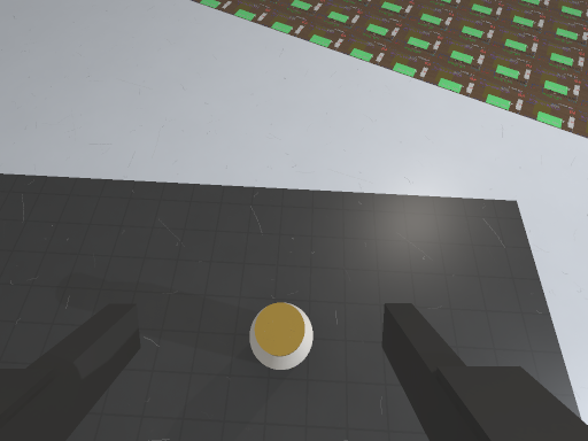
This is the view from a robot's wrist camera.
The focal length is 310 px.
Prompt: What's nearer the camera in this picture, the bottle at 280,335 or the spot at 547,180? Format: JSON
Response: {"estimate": "bottle at 280,335"}

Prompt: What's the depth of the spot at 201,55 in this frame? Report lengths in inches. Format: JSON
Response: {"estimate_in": 19.0}

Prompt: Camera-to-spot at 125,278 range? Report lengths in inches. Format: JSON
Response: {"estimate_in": 12.9}

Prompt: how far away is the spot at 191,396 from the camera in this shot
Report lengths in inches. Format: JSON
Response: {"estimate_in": 11.0}

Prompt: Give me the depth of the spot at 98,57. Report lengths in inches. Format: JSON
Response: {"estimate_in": 18.7}

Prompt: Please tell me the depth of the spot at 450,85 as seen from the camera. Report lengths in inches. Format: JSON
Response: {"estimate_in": 52.3}

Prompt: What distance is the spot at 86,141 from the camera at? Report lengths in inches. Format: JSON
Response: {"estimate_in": 16.0}

